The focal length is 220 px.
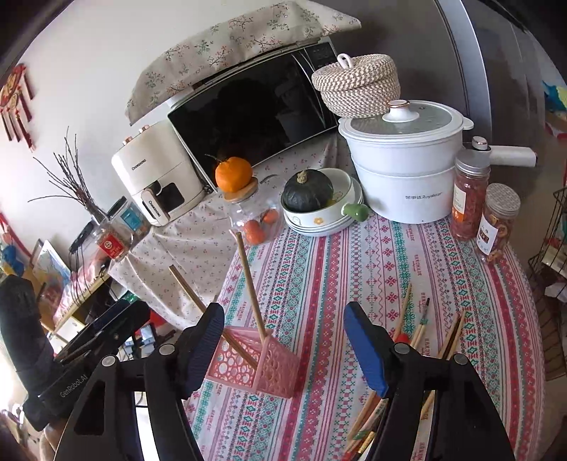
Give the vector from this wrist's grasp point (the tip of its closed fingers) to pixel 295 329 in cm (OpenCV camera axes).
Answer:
(1.5, 8.7, 19.4)

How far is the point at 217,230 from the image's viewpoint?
2.129 ft

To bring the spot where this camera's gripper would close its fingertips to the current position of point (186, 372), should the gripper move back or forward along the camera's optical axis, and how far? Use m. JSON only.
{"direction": "back", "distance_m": 0.063}

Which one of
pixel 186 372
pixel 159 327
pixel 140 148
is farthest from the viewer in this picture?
pixel 159 327

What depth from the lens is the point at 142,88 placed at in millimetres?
294

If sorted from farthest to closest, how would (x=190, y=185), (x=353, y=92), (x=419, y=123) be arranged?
(x=190, y=185) → (x=353, y=92) → (x=419, y=123)

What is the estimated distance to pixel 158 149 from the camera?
480 millimetres

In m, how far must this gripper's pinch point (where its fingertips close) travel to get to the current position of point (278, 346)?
0.137

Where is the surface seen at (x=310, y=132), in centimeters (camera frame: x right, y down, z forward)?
(6.7, -30.6, 50.9)

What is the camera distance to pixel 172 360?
6.9cm

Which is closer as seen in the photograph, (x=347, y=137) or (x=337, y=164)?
(x=347, y=137)

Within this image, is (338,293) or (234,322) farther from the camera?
(234,322)

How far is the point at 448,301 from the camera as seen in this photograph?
0.789ft

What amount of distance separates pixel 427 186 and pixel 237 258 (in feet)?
1.354

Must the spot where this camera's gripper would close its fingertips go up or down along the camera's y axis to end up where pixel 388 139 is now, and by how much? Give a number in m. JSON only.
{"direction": "up", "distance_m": 0.185}

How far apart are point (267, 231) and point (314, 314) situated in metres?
0.249

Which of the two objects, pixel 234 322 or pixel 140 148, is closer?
pixel 234 322

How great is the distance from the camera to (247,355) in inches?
9.84

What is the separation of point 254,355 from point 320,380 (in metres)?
0.107

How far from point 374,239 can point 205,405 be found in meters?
0.417

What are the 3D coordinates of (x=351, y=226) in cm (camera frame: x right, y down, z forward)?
(13.1, -4.6, 41.8)

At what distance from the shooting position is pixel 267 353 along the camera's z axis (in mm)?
215

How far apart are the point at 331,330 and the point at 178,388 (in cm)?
27.0

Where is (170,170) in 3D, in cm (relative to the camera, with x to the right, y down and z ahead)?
(-32.1, -22.1, 52.4)

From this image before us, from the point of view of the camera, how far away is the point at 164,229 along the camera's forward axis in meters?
0.609

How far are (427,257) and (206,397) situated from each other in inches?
17.11

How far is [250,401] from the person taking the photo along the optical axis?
26.4 centimetres
